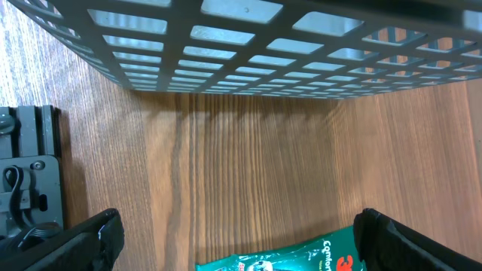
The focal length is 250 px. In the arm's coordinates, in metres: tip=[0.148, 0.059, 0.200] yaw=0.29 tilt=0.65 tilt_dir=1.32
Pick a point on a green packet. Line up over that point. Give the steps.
Green packet: pixel (327, 253)
Going straight down, the gripper lands at: (175, 177)
Offset right in the image ≈ 0.211 m
Offset up in the image ≈ -0.109 m
Image right, in the arm's axes = (cos(yaw), sin(yaw)) = (cos(0.29), sin(0.29)) = (0.958, 0.286)
Image up, in the arm's axes = (-sin(yaw), cos(yaw)) = (-0.286, 0.958)
Move = offset right × image right + offset up × image up = 0.211 × (0.958, 0.286) + (-0.109) × (-0.286, 0.958) = (0.233, -0.044) m
New position = tip + move = (0.148, 0.059) + (0.233, -0.044) = (0.381, 0.015) m
Length of the move = √(0.233² + (-0.044)²) = 0.237 m
Lined up already (within 0.02 m)? 0.237 ≥ 0.02, so no
